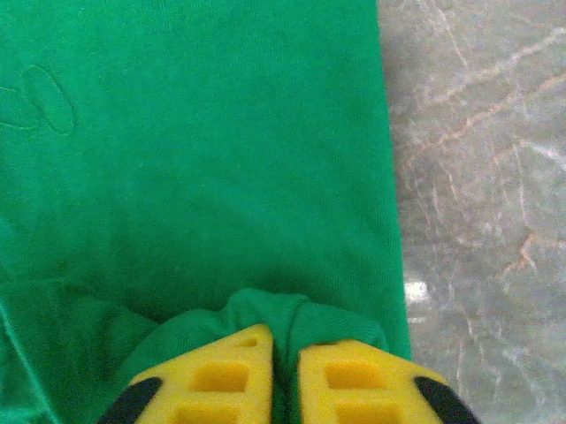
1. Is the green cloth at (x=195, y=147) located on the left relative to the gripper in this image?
yes
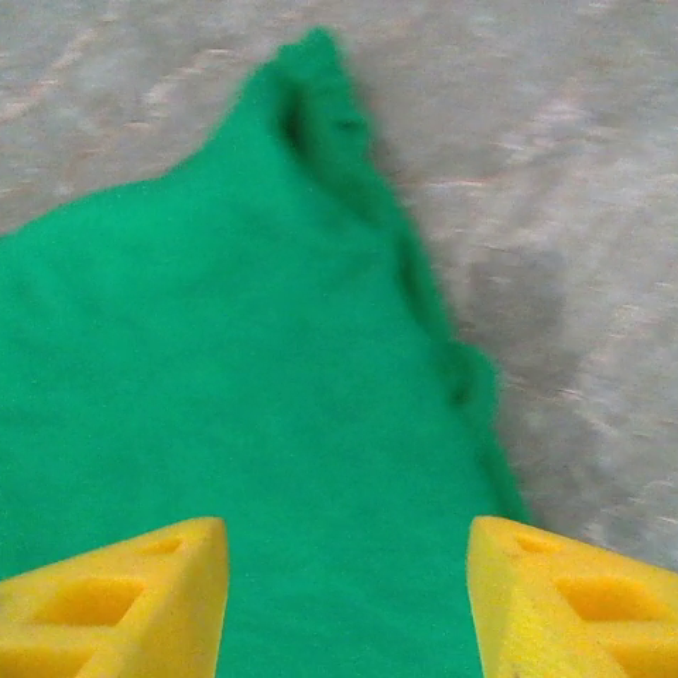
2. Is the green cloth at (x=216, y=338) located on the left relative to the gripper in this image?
yes
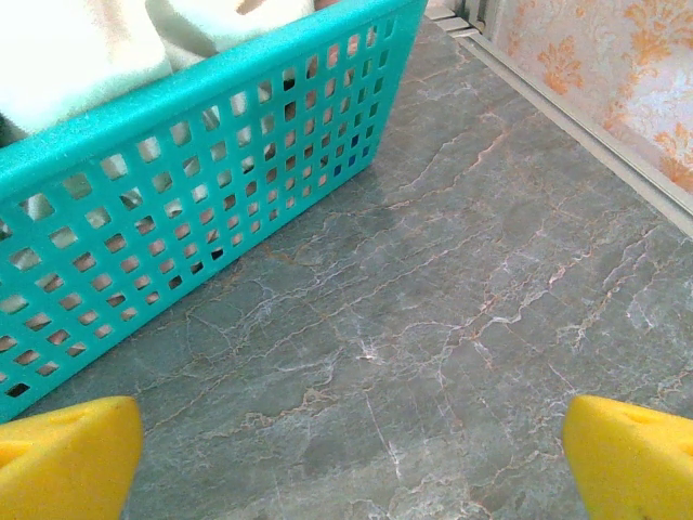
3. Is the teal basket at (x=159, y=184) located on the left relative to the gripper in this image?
yes
